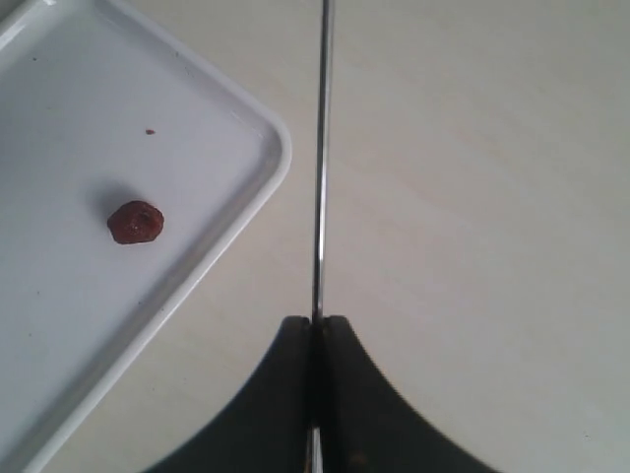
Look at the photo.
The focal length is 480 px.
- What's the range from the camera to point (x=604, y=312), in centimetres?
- The camera is 28.0 cm from point (x=604, y=312).
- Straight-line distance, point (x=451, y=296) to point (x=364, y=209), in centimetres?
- It's about 7.0 cm.
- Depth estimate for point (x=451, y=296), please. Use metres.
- I'd say 0.280 m.
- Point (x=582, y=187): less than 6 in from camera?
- No
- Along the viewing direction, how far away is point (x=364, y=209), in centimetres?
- It's about 28.9 cm away.
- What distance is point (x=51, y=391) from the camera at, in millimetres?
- 262 mm.
